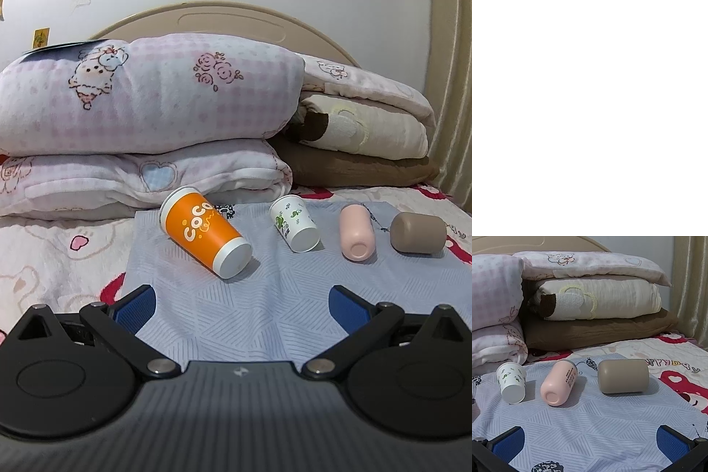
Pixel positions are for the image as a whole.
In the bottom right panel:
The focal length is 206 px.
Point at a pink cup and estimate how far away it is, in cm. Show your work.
Location: (558, 383)
Edge pixels: (546, 376), (572, 389)
Size in pixels = √((572 - 546)² + (389 - 376)²) = 29 px
True size ≈ 6.0 cm
Depth = focal length × true size / size in pixels = 206 × 6.0 / 29 = 42.6 cm
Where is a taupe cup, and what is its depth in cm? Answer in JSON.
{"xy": [623, 376], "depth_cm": 43.5}
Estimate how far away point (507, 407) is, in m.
0.417
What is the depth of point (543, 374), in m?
0.543
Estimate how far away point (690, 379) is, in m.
0.584
